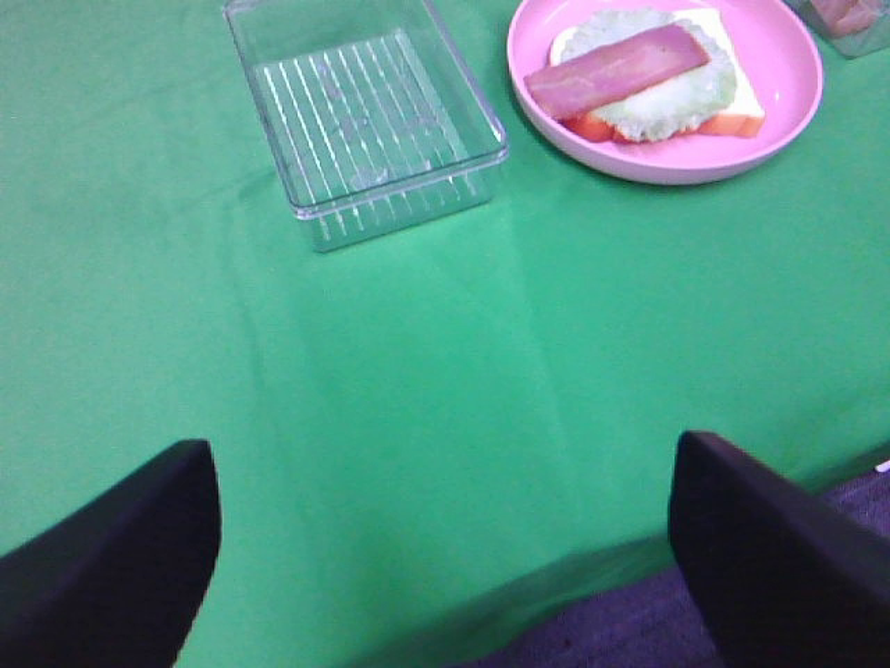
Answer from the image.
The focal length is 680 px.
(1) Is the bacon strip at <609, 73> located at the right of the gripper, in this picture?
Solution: yes
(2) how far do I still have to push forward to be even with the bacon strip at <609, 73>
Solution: roughly 0.380 m
